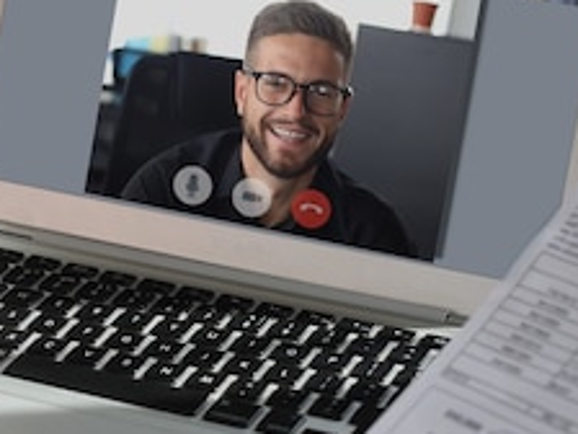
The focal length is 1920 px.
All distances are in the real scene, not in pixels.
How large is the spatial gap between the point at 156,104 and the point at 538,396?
1.38 ft

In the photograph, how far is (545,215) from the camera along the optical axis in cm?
119

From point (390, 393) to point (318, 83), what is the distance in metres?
0.22

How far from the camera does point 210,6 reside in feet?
4.05

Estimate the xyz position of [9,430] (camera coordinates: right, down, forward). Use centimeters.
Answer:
(-16, 12, 107)

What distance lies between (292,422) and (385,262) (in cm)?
17

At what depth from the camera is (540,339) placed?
940 millimetres

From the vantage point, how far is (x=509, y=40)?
119 centimetres

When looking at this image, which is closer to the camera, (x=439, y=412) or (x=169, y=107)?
(x=439, y=412)

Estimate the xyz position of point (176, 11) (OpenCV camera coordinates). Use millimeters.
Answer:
(-73, -133, 1243)

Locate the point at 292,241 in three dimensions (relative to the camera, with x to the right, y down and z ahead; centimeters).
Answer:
(0, 2, 123)

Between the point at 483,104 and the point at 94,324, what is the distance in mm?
276

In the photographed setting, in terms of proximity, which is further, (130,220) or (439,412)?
(130,220)

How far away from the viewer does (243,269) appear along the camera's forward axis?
48.8 inches

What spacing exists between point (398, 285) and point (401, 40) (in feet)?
0.50

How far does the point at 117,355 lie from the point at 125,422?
0.08 metres

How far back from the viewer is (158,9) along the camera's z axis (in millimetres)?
1246

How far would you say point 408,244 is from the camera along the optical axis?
121cm

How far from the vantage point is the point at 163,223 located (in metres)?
1.25

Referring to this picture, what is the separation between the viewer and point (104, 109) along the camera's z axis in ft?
4.14

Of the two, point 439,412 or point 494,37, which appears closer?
point 439,412
